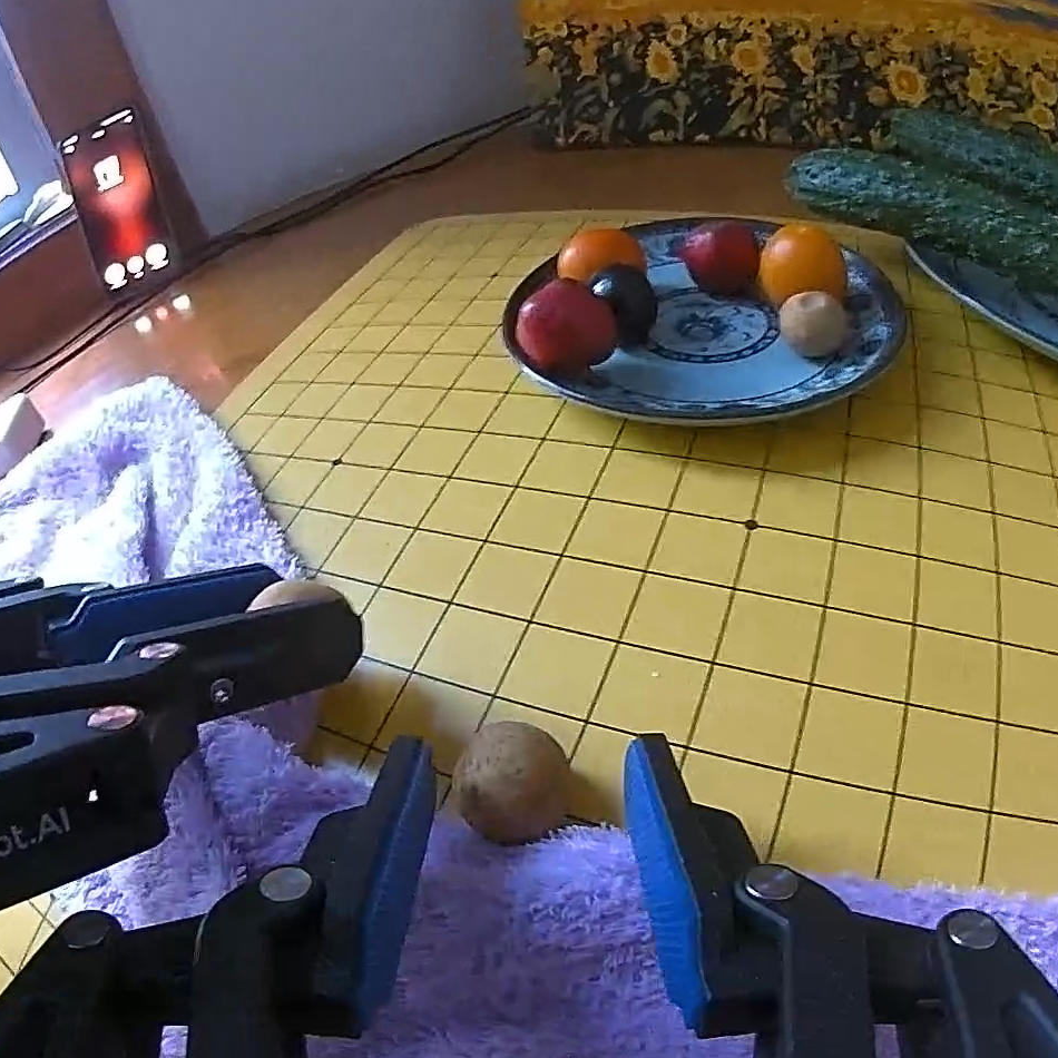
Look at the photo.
Q: An arrow drawn on the photo from the phone to the brown fruit at (509, 782) points which way horizontally, left or right?
A: right
Q: Photographed from the same distance, which would take up fewer pixels in the image, the brown fruit at (509, 782) or the phone?
A: the brown fruit
Q: If only a small saucer is free to put one down on, which would fit on it less easily, the brown fruit at (509, 782) or the phone?
A: the phone
Q: If you kept only the pixel columns with index below width / 2, would the phone still be visible?
A: yes
Q: Would the blue-patterned plate at (713, 360) mostly fit inside a crop of the image's right half?
A: yes
Q: Picture a shutter sliding up over the image from the bottom. Which gets covered first: the phone or the brown fruit at (509, 782)?
A: the brown fruit
